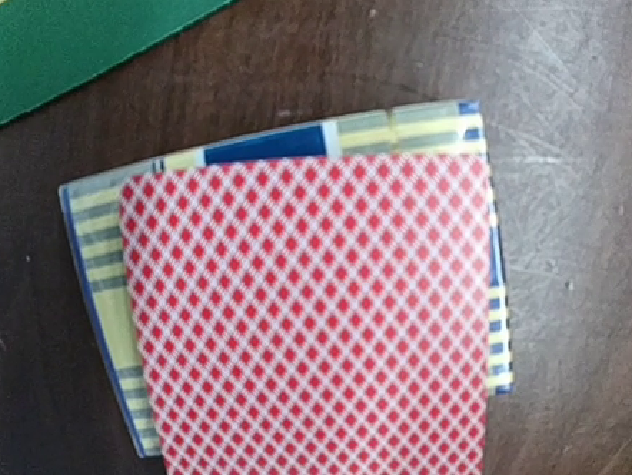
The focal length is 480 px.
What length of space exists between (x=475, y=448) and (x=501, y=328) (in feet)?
0.088

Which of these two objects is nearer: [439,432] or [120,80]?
[439,432]

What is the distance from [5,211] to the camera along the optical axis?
11.5 cm

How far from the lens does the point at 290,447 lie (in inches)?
3.29

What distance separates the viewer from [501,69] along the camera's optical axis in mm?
109

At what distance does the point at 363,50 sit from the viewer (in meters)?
0.109

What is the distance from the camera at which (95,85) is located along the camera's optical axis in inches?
4.38

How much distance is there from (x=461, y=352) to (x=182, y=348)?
0.049 metres

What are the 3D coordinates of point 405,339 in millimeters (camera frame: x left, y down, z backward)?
(-15, 17, -80)

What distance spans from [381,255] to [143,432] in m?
0.070

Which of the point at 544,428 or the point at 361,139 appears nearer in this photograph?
the point at 361,139

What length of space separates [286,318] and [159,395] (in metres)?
0.029

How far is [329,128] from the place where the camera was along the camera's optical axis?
0.301ft

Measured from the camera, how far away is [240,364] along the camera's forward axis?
0.266 ft

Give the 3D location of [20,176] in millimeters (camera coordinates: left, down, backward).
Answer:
(80, -18, -114)

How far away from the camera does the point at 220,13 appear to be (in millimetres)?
109

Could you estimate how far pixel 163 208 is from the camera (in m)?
0.078

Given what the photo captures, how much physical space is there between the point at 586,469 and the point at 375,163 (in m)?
0.122

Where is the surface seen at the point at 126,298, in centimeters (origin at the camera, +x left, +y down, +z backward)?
(4.0, 1.2, -9.6)

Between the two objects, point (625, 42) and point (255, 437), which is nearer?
point (255, 437)

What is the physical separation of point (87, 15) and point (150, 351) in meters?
0.087
